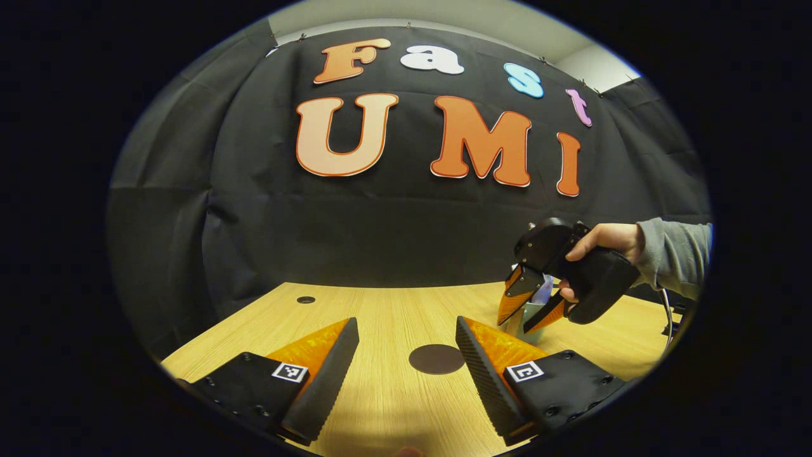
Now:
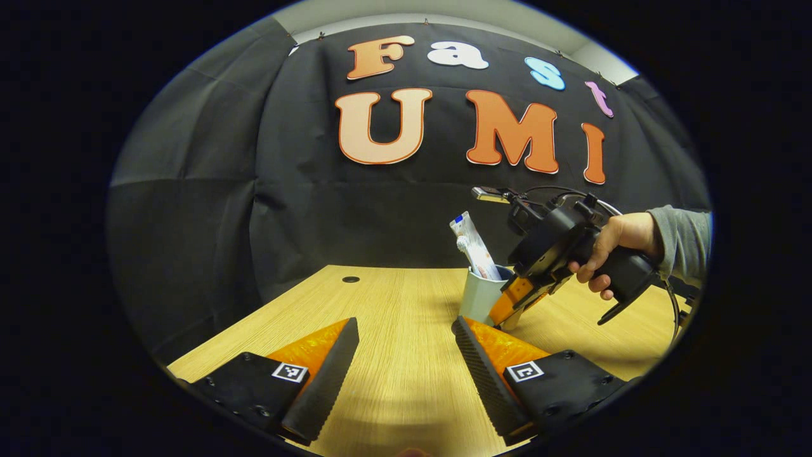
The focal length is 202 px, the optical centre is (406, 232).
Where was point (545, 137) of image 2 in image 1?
[517, 147]
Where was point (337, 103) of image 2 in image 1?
[299, 108]
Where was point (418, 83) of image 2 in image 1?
[385, 88]
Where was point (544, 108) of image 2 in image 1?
[518, 117]
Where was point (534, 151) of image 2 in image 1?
[504, 162]
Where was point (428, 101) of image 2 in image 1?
[393, 107]
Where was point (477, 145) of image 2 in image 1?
[442, 155]
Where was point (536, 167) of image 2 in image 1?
[506, 180]
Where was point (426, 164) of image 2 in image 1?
[387, 176]
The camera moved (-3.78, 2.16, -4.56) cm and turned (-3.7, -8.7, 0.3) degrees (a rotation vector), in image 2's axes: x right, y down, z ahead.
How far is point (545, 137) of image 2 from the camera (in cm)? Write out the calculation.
In image 1: (517, 147)
Lens distortion: too large to triangulate
Estimated depth ≈ 54.1 cm
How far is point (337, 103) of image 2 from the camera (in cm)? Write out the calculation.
In image 1: (299, 108)
Lens distortion: too large to triangulate
Estimated depth ≈ 54.6 cm
